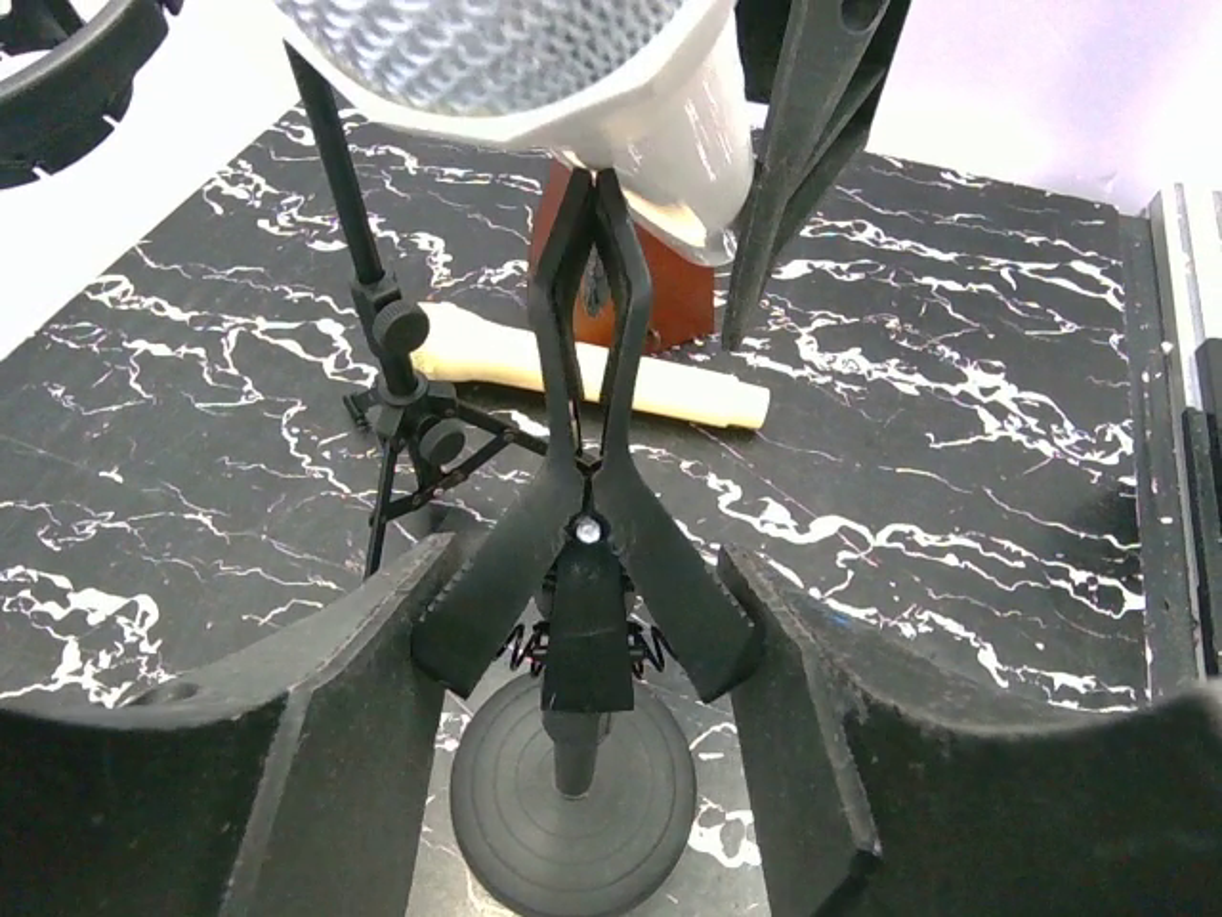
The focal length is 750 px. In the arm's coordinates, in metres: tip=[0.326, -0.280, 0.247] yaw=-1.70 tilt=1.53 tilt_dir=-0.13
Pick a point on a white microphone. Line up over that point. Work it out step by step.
White microphone: pixel (631, 86)
Spot straight below the gripper: (587, 556)
Error right in the image ≈ 0.004 m
Error up in the image ≈ 0.001 m
Image right, in the arm's axes = (cos(yaw), sin(yaw)) = (cos(-1.70), sin(-1.70)) = (-0.129, -0.992)
Image up, in the arm's axes = (-sin(yaw), cos(yaw)) = (0.992, -0.129)
Move = error right × image right + error up × image up = 0.004 × (-0.129, -0.992) + 0.001 × (0.992, -0.129) = (0.000, -0.004) m
Goal = tip + move = (0.326, -0.280) + (0.000, -0.004) = (0.326, -0.284) m
Distance to move = √(0.000² + (-0.004)²) = 0.004 m
Lined up already (within 0.02 m)? 0.004 < 0.02, so yes
